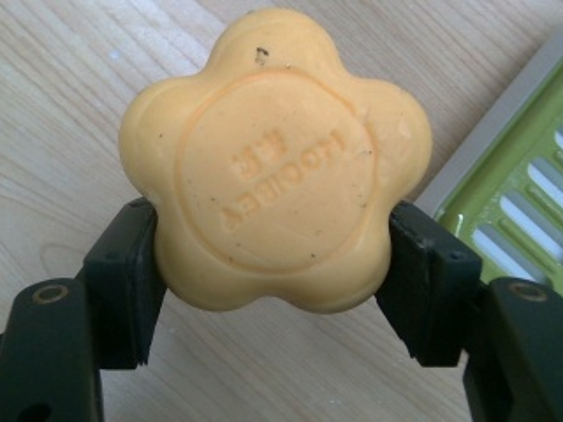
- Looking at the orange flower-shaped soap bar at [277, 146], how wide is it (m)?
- About 0.060 meters, judging by the image.
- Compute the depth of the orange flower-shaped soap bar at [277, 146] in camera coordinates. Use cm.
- The depth is 7.0 centimeters.
